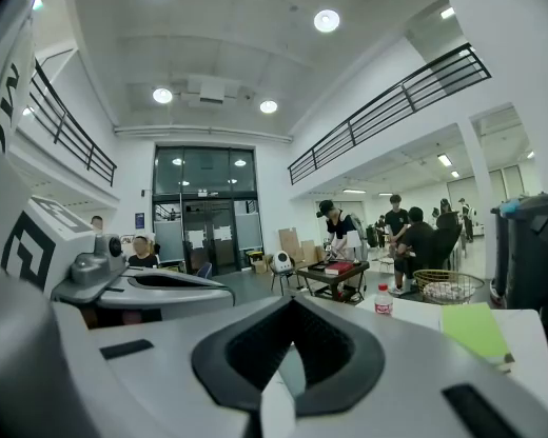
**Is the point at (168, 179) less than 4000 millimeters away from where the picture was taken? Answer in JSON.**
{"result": false}

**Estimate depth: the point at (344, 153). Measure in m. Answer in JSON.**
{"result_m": 3.501}

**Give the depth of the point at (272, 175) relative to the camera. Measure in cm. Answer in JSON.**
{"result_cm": 601.0}

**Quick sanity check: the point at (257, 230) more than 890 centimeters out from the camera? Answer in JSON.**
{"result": false}

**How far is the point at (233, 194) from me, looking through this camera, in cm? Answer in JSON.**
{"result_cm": 566.6}

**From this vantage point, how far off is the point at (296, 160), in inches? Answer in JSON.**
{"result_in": 222.1}

